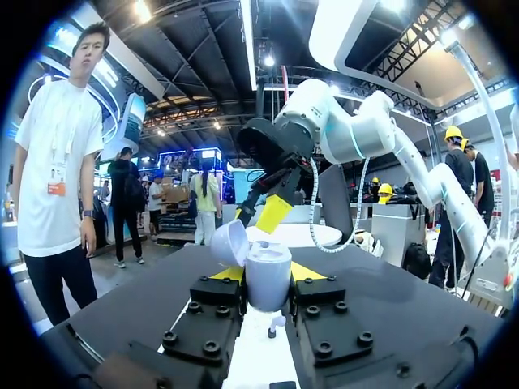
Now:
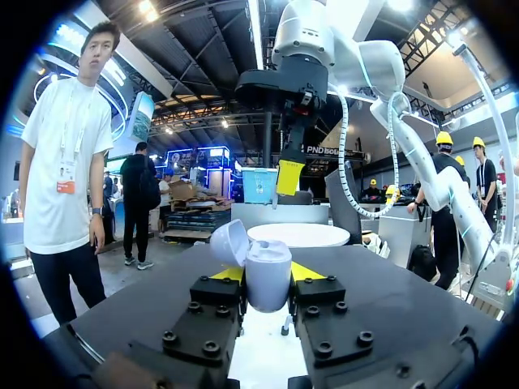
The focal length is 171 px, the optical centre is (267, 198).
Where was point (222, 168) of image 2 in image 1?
[214, 170]
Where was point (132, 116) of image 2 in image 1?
[124, 118]
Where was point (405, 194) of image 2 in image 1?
[397, 192]
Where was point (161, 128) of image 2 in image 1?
[153, 130]
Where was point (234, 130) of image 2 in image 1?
[226, 131]
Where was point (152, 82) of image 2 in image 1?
[144, 83]
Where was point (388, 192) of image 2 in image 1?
[381, 191]
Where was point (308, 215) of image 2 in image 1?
[300, 216]
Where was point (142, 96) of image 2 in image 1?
[134, 98]
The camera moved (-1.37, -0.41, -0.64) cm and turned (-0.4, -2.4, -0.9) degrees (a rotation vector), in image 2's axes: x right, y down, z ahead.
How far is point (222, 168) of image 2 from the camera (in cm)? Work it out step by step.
Same point in image 1: (214, 170)
Lens distortion: small
Without the rotation = (214, 170) rotated by (0.4, 2.4, 0.9) degrees = (222, 168)
Disparity in x = 222 − 222 = 0 px, too small to triangulate
Depth by eye ≈ 546.5 cm
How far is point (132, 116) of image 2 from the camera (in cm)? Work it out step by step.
Same point in image 1: (124, 118)
Lens distortion: too large to triangulate
Depth by eye ≈ 215.4 cm
